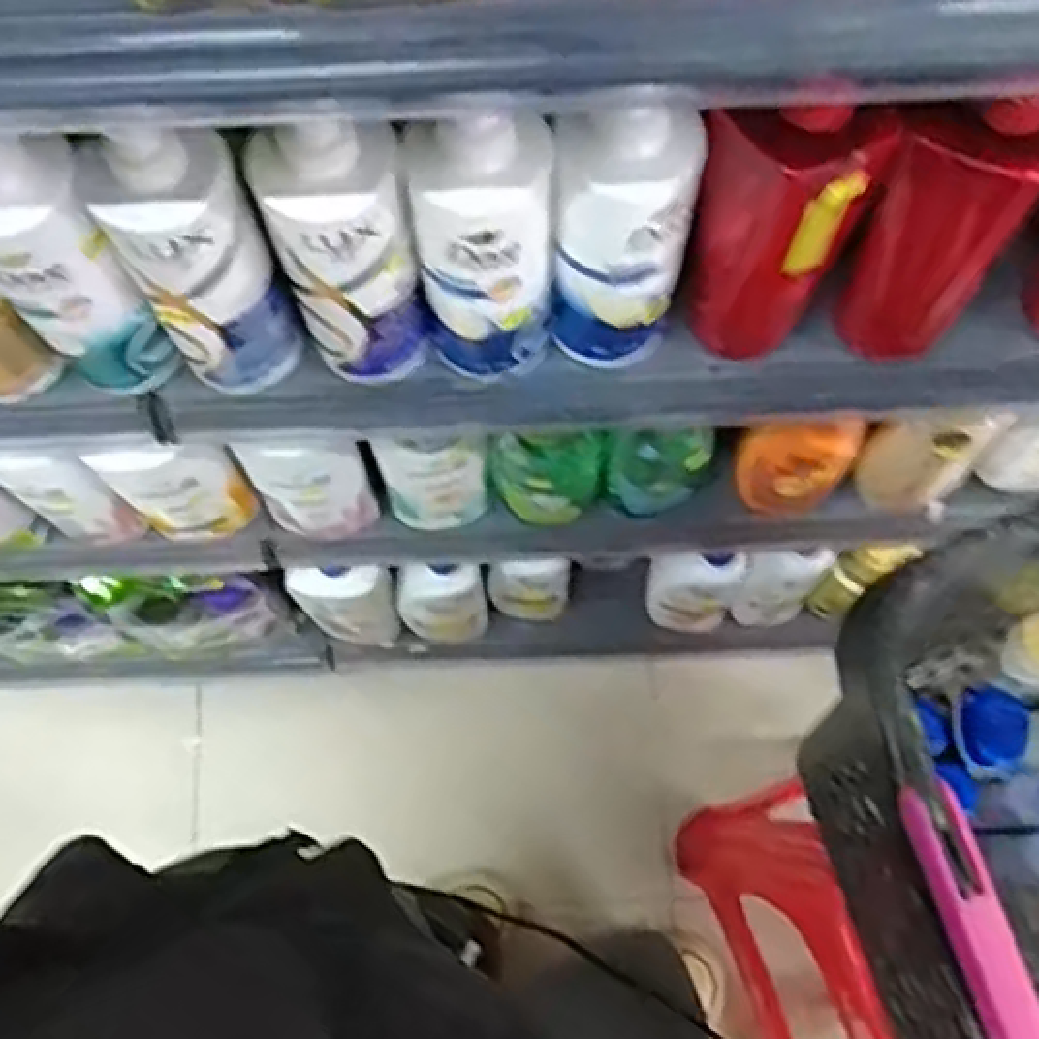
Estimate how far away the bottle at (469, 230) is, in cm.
62.4
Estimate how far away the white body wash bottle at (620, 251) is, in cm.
62.1
